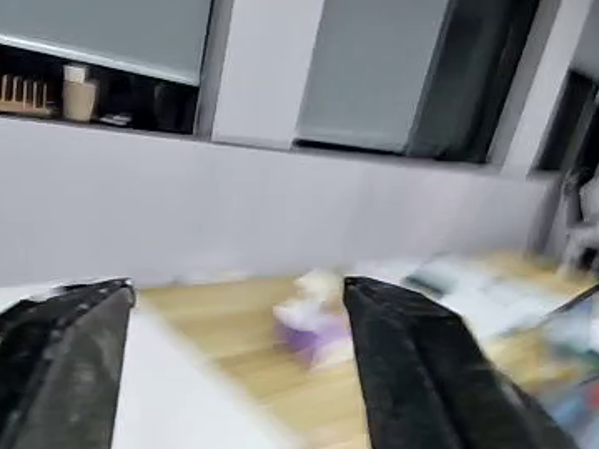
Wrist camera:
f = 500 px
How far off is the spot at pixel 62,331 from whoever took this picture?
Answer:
~0.07 m
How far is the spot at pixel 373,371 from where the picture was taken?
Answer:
~0.08 m
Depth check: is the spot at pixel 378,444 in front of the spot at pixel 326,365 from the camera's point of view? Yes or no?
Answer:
yes
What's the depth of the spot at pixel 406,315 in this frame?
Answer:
~0.08 m
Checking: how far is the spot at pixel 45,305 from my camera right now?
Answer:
~0.07 m
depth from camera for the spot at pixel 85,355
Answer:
~0.07 m
